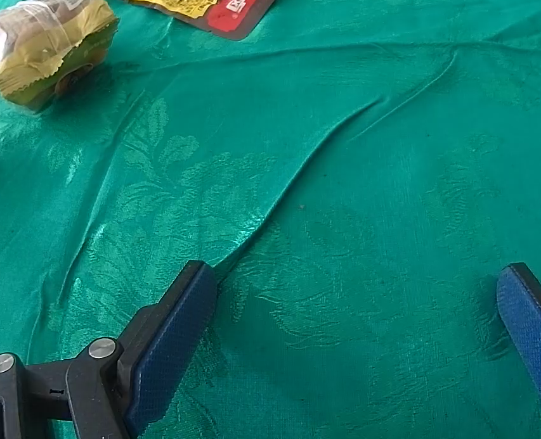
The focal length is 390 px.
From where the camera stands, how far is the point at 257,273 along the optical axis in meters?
0.126

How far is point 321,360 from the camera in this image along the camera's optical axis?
10.9cm

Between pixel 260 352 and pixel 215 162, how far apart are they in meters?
0.075

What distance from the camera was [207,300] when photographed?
0.377 ft

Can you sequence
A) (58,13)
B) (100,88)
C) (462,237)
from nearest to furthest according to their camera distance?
(462,237) < (58,13) < (100,88)

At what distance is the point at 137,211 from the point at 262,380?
0.260ft

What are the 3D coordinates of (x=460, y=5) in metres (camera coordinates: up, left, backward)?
(0.122, -0.106, -0.180)

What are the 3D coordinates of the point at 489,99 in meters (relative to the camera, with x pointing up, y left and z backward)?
(0.050, -0.093, -0.142)

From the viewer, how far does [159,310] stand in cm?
9.6

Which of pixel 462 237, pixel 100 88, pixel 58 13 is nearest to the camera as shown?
pixel 462 237

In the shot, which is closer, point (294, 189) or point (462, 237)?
point (462, 237)

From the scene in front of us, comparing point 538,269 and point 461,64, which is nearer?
point 538,269

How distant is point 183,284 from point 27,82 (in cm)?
13.1

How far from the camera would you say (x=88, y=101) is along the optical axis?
191 millimetres

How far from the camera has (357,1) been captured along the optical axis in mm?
195

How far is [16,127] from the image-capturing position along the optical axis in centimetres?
19.6

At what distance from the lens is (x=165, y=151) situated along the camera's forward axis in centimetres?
16.1

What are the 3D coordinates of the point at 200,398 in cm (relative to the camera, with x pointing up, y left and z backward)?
(-5.5, 2.3, -11.0)

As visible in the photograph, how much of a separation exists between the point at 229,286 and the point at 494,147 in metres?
0.111

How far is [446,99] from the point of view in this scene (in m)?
0.146

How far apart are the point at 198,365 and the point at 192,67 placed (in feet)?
0.463

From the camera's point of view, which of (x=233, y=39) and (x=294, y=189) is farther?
(x=233, y=39)

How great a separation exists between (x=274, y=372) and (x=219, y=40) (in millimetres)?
166
